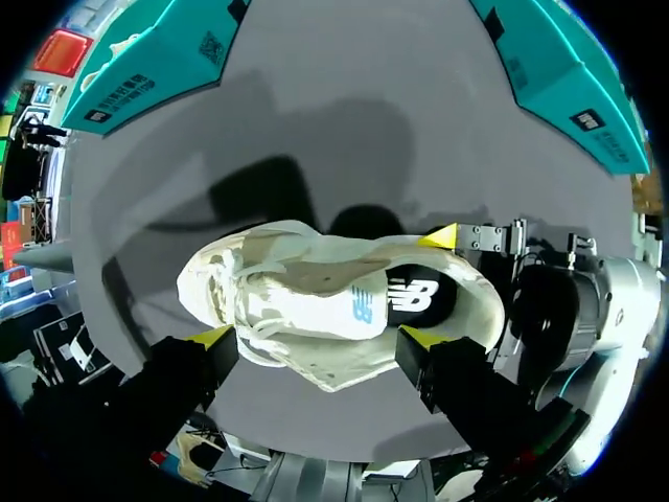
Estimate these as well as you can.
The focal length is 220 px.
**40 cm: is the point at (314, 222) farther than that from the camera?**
No

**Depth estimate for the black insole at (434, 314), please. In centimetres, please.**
~17.2 cm

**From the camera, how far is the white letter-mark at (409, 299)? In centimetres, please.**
~17.5 cm

